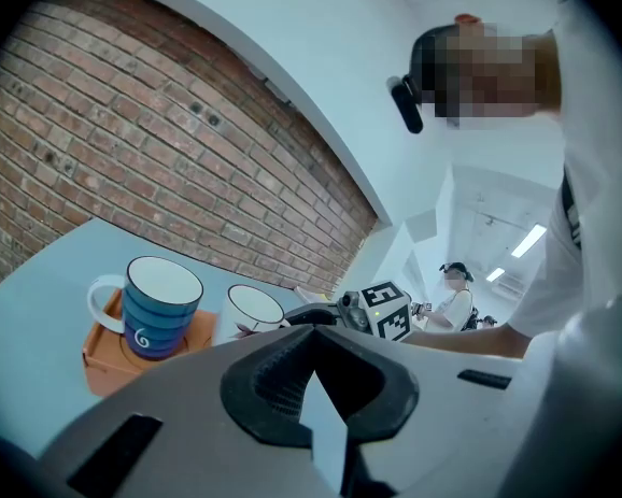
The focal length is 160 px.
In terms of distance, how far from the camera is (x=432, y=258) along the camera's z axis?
2172 mm

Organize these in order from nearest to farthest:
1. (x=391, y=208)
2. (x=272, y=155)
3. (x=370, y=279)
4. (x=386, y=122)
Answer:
(x=272, y=155) < (x=386, y=122) < (x=391, y=208) < (x=370, y=279)

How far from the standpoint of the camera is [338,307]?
250 mm

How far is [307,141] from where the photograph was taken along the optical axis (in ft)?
1.959

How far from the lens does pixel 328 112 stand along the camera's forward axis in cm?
45.9

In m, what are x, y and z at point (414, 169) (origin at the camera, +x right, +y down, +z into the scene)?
(0.713, -0.547, 0.942)

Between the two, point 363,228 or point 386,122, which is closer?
point 386,122

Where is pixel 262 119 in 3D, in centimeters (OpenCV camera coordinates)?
(-17.0, -45.1, 46.6)

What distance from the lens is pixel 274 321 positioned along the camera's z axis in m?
0.180

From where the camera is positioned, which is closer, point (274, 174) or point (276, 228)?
point (274, 174)

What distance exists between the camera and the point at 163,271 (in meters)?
0.127

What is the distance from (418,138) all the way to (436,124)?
49.6 centimetres

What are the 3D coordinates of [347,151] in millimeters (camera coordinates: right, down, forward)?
(144, -391, 584)

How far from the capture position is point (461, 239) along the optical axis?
9.747ft

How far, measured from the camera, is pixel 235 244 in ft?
1.904

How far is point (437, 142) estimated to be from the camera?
3.458 ft

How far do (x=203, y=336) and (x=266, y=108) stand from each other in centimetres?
67.3

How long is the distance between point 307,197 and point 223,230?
0.376 meters

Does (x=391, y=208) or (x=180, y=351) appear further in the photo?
(x=391, y=208)

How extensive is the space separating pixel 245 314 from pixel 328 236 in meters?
0.748

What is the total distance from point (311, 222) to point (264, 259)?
11.07 inches

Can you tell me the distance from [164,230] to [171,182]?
15.4 cm

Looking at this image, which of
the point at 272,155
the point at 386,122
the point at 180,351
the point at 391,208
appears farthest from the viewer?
the point at 391,208
